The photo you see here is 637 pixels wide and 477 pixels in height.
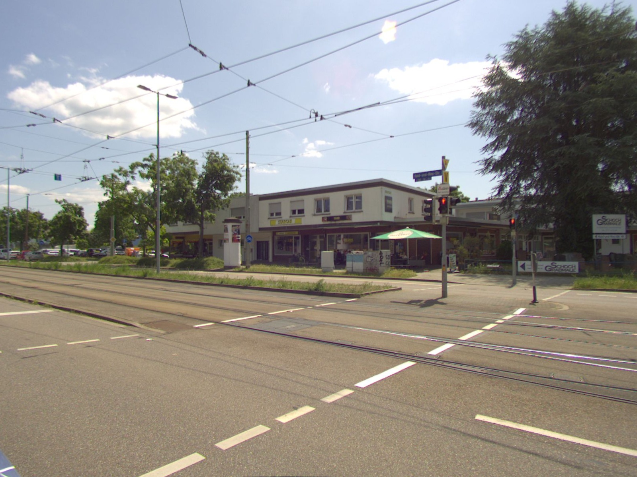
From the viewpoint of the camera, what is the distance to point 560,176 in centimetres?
2997

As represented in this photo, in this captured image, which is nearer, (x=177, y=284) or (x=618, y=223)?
(x=177, y=284)

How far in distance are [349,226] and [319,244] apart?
6445 millimetres

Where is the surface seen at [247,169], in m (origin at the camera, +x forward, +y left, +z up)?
(31.28, 5.65, 5.39)

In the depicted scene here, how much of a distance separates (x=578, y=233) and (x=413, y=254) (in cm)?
1134

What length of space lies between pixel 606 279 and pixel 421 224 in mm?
15289

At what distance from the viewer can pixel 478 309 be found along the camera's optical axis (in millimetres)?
10624

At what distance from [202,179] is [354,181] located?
14053 millimetres

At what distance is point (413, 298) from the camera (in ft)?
41.1

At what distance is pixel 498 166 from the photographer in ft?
99.3

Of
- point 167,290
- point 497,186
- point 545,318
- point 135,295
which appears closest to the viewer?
point 545,318

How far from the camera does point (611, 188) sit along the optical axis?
30.5m

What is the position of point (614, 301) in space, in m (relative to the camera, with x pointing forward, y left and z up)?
(12.88, -9.02, -1.87)

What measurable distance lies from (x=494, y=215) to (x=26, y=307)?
36744mm

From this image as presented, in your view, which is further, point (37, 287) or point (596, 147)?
point (596, 147)

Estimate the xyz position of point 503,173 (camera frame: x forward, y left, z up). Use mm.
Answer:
(31850, -14181, 4882)

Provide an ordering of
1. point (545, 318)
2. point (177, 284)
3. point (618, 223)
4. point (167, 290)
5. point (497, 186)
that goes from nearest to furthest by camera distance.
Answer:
point (545, 318)
point (167, 290)
point (177, 284)
point (618, 223)
point (497, 186)

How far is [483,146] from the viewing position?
31097 millimetres

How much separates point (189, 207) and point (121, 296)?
22.3 meters

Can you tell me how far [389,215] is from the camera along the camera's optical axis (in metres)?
32.7

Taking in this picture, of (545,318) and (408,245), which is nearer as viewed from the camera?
(545,318)

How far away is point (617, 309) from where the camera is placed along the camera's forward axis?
10.6m

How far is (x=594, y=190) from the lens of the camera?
2980 centimetres
